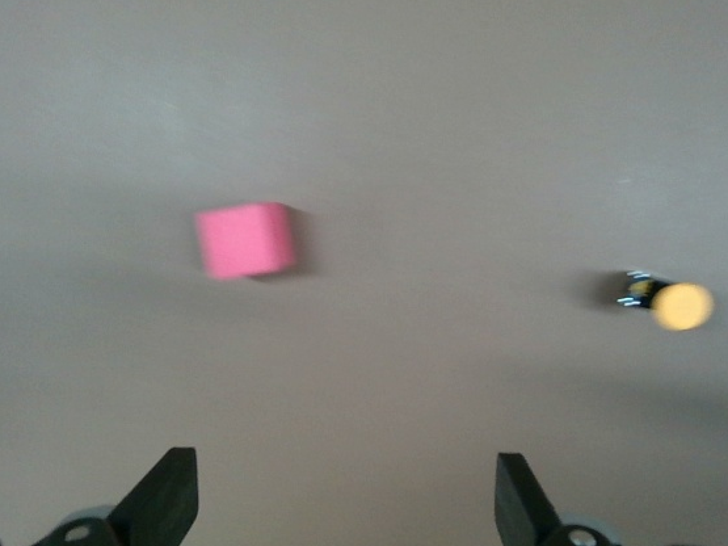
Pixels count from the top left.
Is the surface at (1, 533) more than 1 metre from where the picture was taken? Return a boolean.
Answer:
False
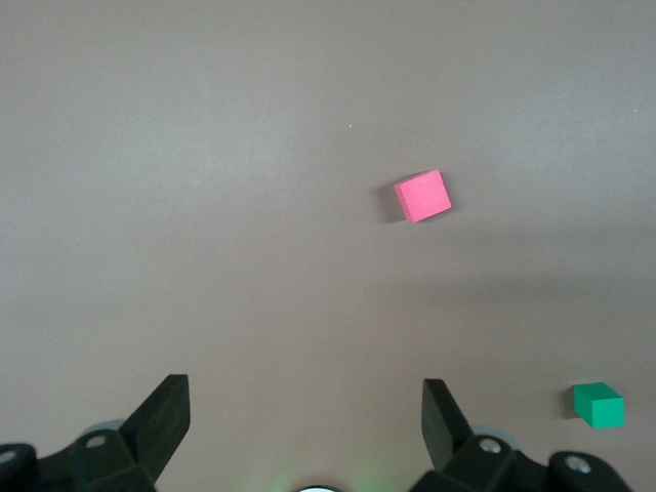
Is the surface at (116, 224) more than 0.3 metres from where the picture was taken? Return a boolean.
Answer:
True
